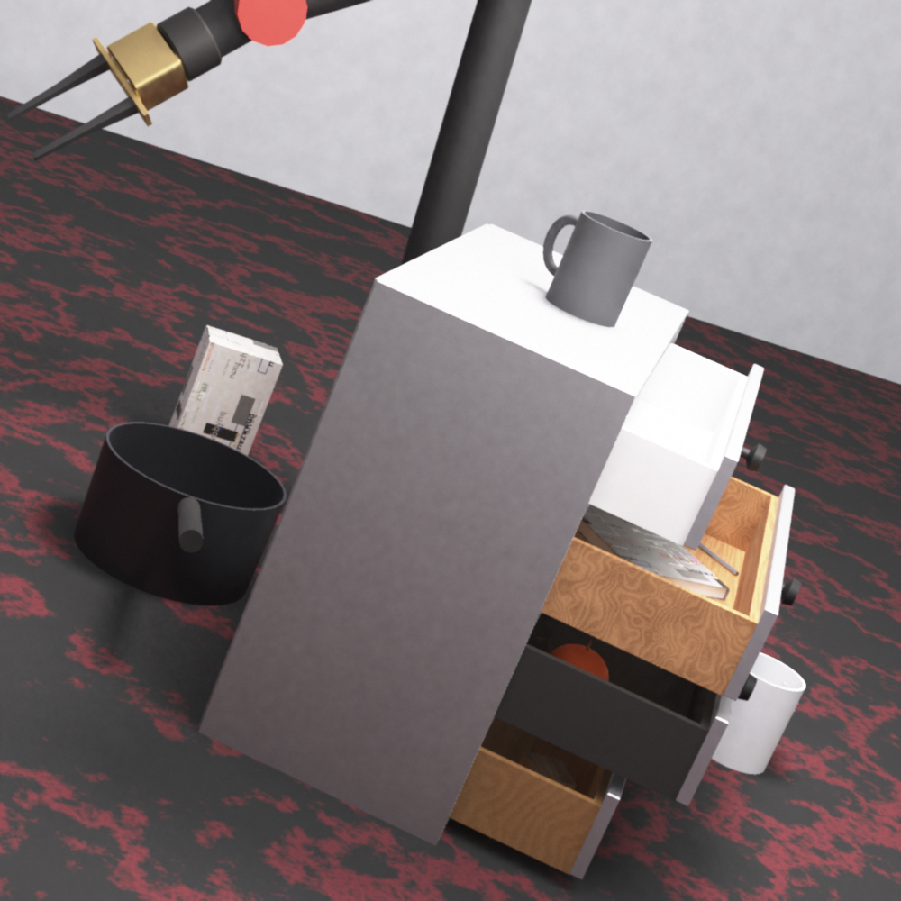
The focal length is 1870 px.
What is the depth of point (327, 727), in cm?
165.3
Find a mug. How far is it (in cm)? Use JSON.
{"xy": [595, 266], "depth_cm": 173.7}
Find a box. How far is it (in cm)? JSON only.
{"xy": [227, 388], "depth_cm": 228.4}
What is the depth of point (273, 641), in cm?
164.7
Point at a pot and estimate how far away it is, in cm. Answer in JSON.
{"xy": [150, 512], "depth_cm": 188.9}
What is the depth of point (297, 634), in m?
1.64
